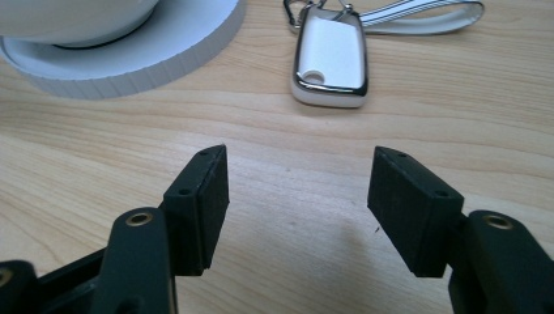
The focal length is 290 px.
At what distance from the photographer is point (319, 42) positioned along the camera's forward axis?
16.3 cm

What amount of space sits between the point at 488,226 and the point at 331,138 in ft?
0.298

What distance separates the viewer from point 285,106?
0.159m

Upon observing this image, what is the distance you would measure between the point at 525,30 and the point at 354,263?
0.193 metres

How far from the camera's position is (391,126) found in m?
0.149

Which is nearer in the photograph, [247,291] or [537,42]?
[247,291]

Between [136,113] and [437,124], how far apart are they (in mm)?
165

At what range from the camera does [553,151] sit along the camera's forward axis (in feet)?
0.448

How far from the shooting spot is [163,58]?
164 mm

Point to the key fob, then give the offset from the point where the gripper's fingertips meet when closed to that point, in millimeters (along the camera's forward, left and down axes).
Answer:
(329, 62), offset (43, -20, -58)

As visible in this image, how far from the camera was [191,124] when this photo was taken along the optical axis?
0.511 ft

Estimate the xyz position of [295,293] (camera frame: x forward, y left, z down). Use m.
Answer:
(0.110, -0.008, 0.053)

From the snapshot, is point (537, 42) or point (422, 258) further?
point (537, 42)

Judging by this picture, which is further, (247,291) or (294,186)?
(294,186)

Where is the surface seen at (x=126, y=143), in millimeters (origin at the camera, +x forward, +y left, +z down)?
(152, 81, -7)

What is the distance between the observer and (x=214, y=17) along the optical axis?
0.184 m

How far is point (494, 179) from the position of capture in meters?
0.130

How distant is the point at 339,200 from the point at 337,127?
1.63 inches
